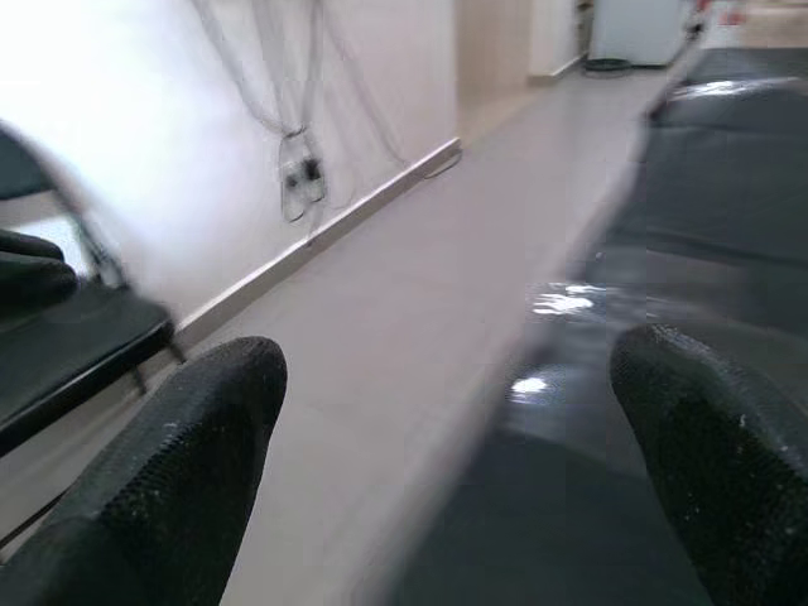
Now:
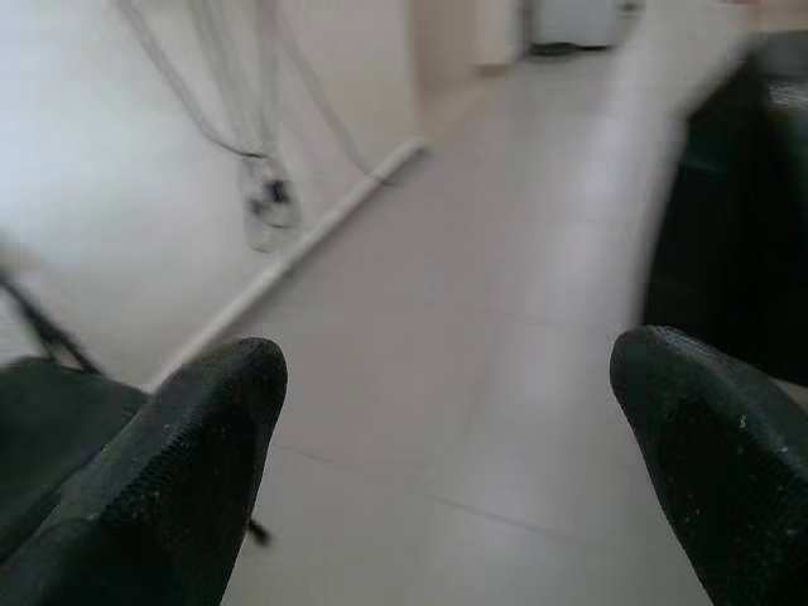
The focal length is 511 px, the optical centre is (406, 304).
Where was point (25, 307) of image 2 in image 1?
[85, 235]
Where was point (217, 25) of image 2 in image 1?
[273, 17]
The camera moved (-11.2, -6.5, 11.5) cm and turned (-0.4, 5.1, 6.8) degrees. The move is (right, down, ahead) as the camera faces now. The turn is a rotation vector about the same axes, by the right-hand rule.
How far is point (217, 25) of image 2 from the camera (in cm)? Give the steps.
In image 1: (273, 17)
Lens distortion: small
With the camera's turn undone = (273, 17) rotated by (0.4, -5.1, -6.8) degrees = (188, 24)
Shift in x = 188 - 217 = -29 px
Pixels from centre = 188 - 406 = -218 px
Depth = (focal length × move right - pixels from centre × move ahead) / shift = (511 × (-11.2) - (-218) × 11.5) / (-29) = (-5723.2 - (-2507)) / (-29) = -3216.2 / (-29) = 110.9 cm
